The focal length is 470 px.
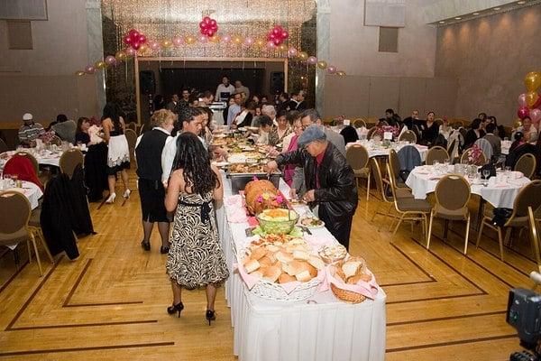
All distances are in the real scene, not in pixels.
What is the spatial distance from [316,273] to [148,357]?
1619 mm

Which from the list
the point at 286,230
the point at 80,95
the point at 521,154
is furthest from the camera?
the point at 80,95

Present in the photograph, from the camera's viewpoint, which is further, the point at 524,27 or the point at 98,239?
the point at 524,27

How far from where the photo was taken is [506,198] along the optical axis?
18.1 ft

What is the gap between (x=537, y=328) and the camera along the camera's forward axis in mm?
1672

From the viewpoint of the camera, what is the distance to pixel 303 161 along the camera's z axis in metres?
4.04

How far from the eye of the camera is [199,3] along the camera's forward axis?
45.2 ft

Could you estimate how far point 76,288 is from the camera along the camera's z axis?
4.53 m

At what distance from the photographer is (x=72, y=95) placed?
12.8m

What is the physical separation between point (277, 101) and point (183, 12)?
147 inches

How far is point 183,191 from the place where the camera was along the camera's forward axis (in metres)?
3.34

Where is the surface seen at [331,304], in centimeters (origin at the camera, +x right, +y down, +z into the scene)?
(32, 66, 253)

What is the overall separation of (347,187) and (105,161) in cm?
518

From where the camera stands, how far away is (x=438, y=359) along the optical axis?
3447 millimetres

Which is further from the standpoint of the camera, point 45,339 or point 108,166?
point 108,166

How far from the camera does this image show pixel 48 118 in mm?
12820

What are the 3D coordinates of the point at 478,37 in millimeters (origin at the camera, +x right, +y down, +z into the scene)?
(5374, -3695, 12281)

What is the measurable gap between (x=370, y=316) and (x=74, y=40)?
1284 centimetres

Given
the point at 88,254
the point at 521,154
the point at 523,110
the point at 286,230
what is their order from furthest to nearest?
the point at 523,110, the point at 521,154, the point at 88,254, the point at 286,230

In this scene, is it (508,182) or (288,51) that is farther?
(288,51)

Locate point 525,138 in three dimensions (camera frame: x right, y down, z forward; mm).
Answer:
(4537, -747, 8461)

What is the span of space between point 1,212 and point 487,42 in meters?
11.6

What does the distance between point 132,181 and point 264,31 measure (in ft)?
23.7
